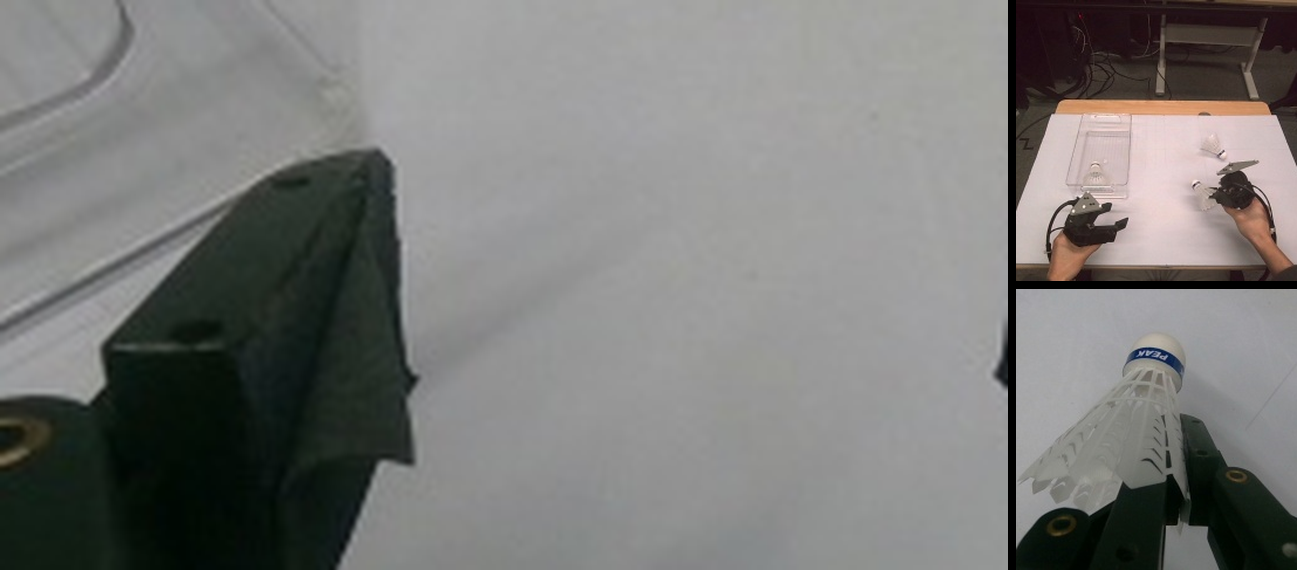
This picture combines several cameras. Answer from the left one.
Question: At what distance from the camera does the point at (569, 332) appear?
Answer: 0.166 meters.

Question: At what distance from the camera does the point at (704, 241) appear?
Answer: 0.177 meters.

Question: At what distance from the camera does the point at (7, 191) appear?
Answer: 0.172 meters.

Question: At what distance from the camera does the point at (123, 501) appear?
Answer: 0.076 meters.

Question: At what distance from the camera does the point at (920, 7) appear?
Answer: 0.212 meters.

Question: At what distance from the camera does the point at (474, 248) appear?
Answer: 0.173 meters.

